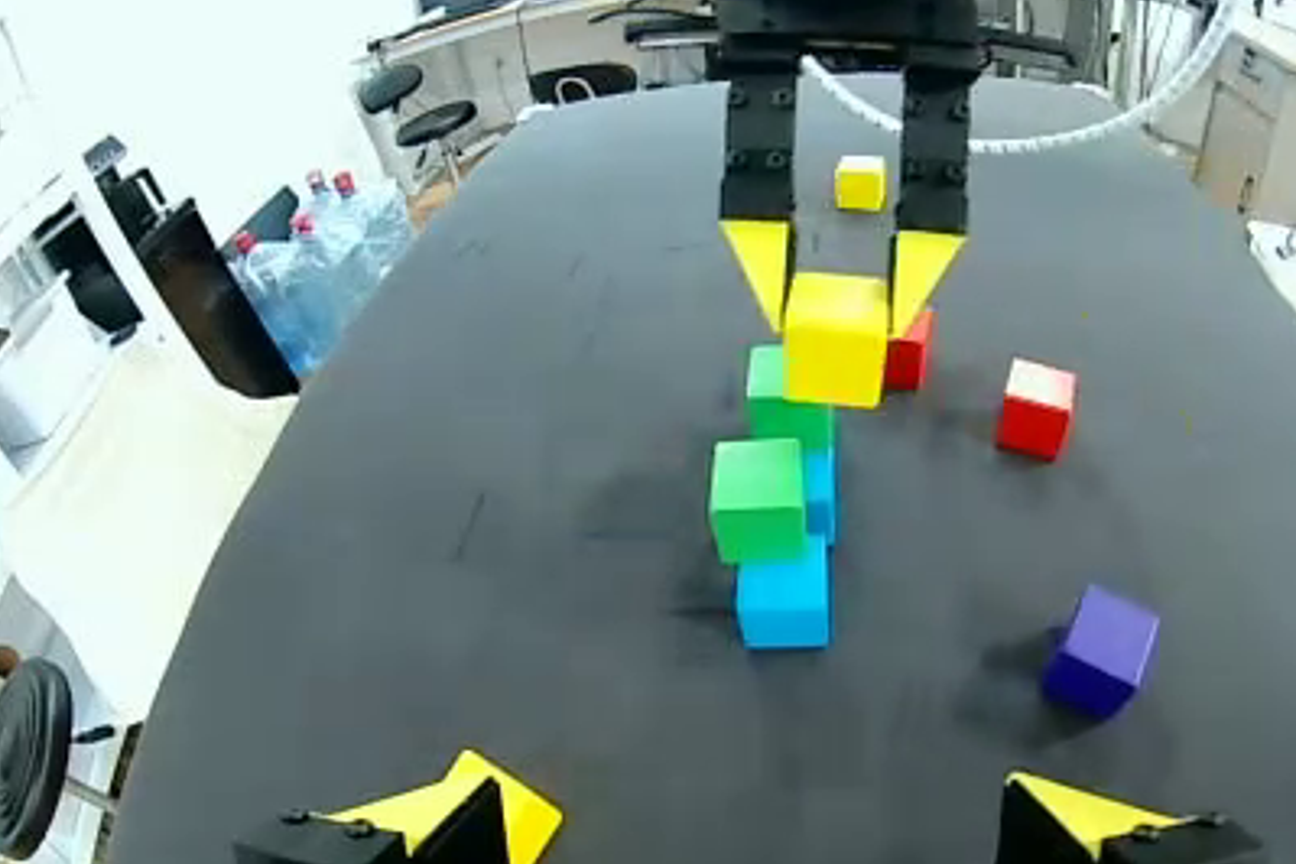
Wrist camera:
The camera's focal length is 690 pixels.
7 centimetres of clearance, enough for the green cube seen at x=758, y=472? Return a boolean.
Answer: true
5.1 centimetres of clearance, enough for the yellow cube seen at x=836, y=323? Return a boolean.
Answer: true
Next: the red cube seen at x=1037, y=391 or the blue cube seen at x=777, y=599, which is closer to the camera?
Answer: the blue cube
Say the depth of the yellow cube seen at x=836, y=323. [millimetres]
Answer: 193 millimetres
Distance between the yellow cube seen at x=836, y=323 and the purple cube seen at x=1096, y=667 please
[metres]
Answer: 0.137 metres
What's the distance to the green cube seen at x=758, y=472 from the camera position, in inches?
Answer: 8.8 inches
